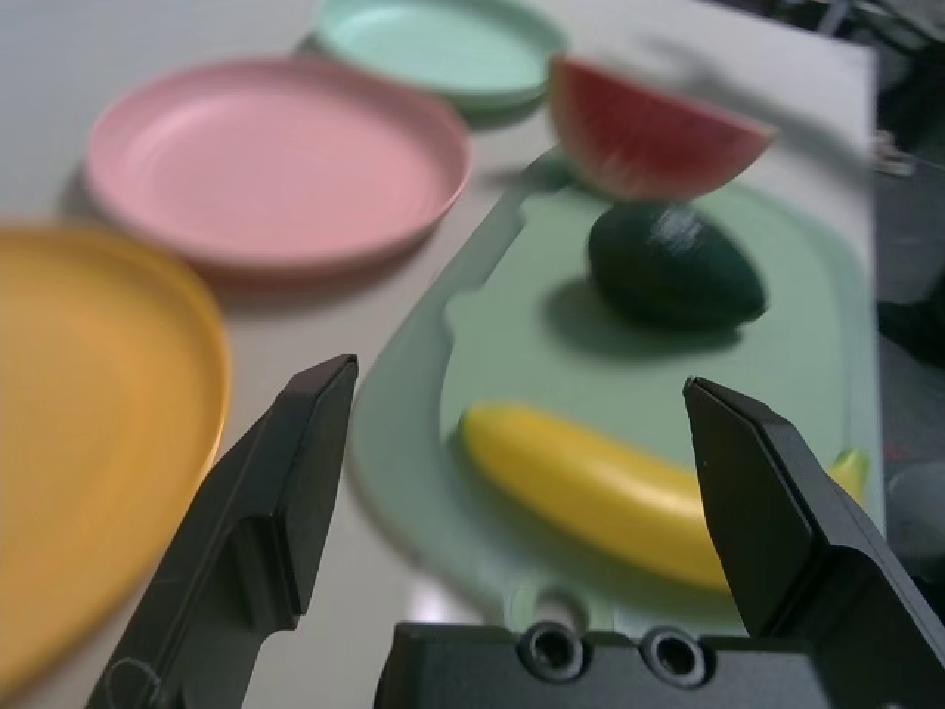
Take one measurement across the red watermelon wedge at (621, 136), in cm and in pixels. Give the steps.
Actual span: about 11.5 cm
Edges: (550, 111), (734, 176)
Span in the image = sqrt((734 - 550)^2 + (176 - 111)^2) = 195 px
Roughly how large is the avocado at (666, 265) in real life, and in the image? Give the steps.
Actual span: about 7.6 cm
Edges: (591, 265), (750, 265)
Span in the image = 750 - 591 = 159 px
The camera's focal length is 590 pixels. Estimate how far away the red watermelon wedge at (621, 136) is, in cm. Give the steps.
Depth = focal length * actual span / span in the image = 590 * 11.5 / 195 = 34.8 cm
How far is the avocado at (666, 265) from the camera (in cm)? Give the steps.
Depth = focal length * actual span / span in the image = 590 * 7.6 / 159 = 28.2 cm
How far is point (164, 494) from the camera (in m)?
0.199
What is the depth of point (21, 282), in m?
0.247
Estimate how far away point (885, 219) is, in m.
1.812
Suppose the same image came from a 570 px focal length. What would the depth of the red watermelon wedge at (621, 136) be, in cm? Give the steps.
Depth = focal length * actual span / span in the image = 570 * 11.5 / 195 = 33.6 cm
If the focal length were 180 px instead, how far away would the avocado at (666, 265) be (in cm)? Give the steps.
Depth = focal length * actual span / span in the image = 180 * 7.6 / 159 = 8.6 cm
